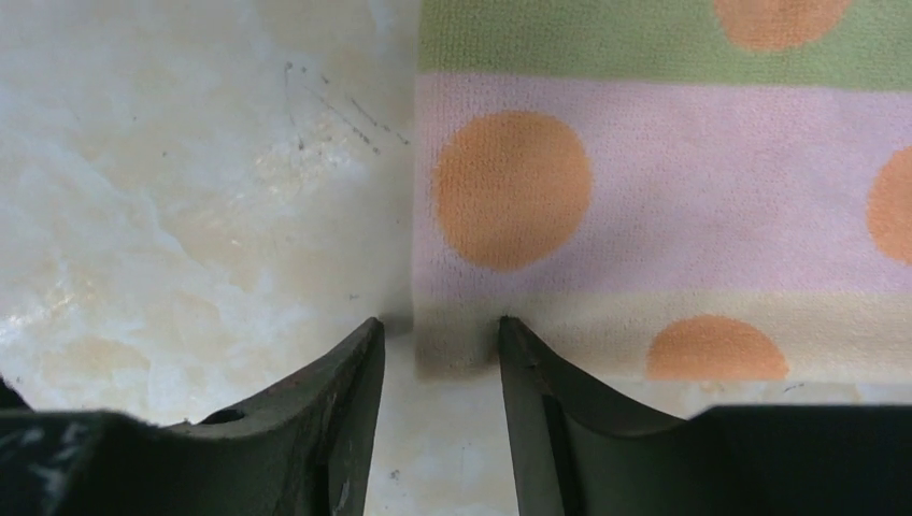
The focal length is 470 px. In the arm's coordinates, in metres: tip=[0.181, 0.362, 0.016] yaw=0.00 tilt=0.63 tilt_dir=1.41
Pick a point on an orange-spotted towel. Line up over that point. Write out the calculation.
Orange-spotted towel: pixel (663, 190)
Spot straight below the gripper: (443, 322)
Offset right in the picture ~ 0.066 m
Offset up in the picture ~ 0.043 m
Picture right, in the arm's axes = (cos(yaw), sin(yaw)) = (cos(0.00), sin(0.00)) = (1.000, 0.000)
Picture up, in the arm's axes = (-sin(yaw), cos(yaw)) = (0.000, 1.000)
Move = offset right * picture right + offset up * picture up = 0.066 * (1.000, 0.000) + 0.043 * (0.000, 1.000) = (0.066, 0.043) m
New position = tip + move = (0.181, 0.362) + (0.066, 0.043) = (0.247, 0.405) m
Distance to move = sqrt(0.066**2 + 0.043**2) = 0.079 m
Lined up before the move (within 0.02 m)? 0.079 >= 0.02, so no
